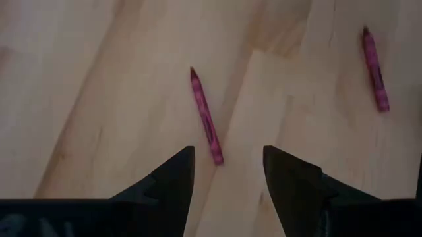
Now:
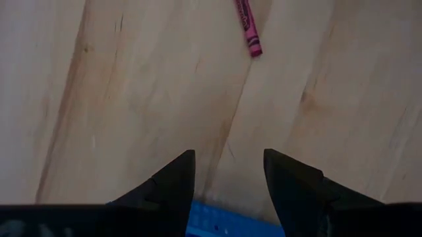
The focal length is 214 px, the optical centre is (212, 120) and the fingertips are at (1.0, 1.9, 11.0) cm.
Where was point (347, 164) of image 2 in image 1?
out of view
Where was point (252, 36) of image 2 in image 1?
[216, 148]
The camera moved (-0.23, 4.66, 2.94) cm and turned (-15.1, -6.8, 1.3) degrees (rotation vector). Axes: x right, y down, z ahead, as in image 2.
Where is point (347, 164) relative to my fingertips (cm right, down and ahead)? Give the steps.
In image 1: out of view, so can't triangulate
Estimated depth ≈ 17.4 cm
Right of the camera = (x − centre x) × depth ÷ focal length = (347 − 212) × 17.4 ÷ 214 = 11.0 cm
Down from the camera = (y − centre y) × depth ÷ focal length = (164 − 120) × 17.4 ÷ 214 = 3.6 cm
Offset = (right, down, depth) − fingertips = (11.0, 3.6, 17.4) − (1.0, 1.9, 11.0) = (10.0, 1.7, 6.4) cm
Between the fingers? no
